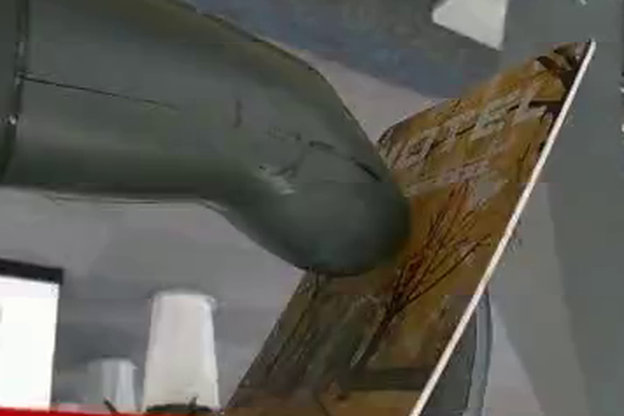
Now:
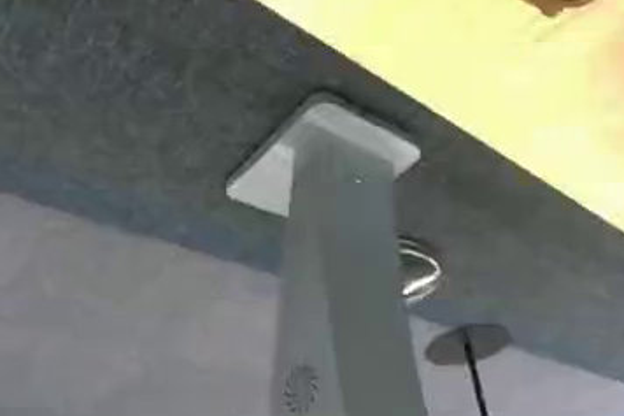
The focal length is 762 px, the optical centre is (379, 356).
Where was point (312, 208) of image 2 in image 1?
[528, 36]
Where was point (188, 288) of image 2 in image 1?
[381, 126]
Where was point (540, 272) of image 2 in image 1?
out of view
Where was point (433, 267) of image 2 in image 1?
out of view
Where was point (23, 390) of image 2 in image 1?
[216, 227]
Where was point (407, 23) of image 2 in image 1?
out of view
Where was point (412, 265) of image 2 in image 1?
out of view
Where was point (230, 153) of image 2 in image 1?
out of view
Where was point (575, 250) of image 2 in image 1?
out of view
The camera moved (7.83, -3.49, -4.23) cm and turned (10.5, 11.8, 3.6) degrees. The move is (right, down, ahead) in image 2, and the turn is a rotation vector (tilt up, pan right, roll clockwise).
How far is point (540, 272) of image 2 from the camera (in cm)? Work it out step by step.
Match in image 1: out of view, so can't triangulate
Depth ≈ 218.9 cm
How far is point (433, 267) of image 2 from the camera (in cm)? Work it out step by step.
Match in image 1: out of view, so can't triangulate
Depth ≈ 204.2 cm
